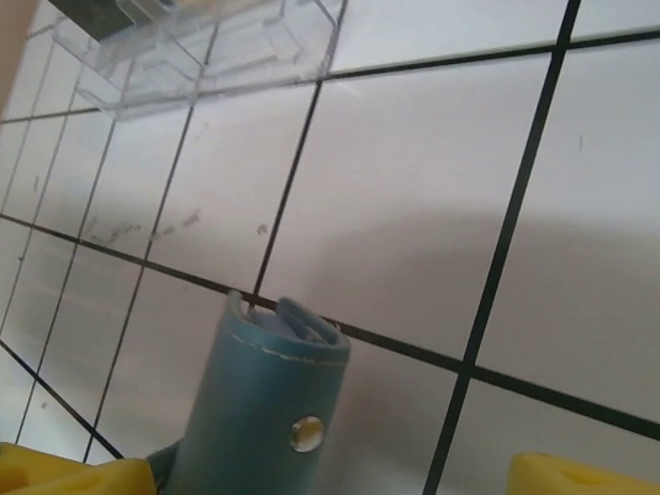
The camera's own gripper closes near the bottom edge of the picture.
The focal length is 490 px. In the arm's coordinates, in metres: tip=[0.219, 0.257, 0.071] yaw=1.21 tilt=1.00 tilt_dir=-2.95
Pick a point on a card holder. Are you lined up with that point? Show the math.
Card holder: at (251, 456)
Spot straight below the gripper: (330, 481)
Offset right in the picture ≈ -0.003 m
Offset up in the picture ≈ 0.004 m
Picture right, in the arm's axes = (cos(yaw), sin(yaw)) = (cos(1.21), sin(1.21)) = (0.353, 0.936)
Picture up, in the arm's axes = (-sin(yaw), cos(yaw)) = (-0.936, 0.353)
Move = offset right · picture right + offset up · picture up = -0.003 · (0.353, 0.936) + 0.004 · (-0.936, 0.353) = (-0.005, -0.001) m
New position = tip + move = (0.219, 0.257) + (-0.005, -0.001) = (0.214, 0.256) m
Length of the move = √((-0.005)² + (-0.001)²) = 0.005 m
Lined up (within 0.02 m)? 0.005 < 0.02, so yes
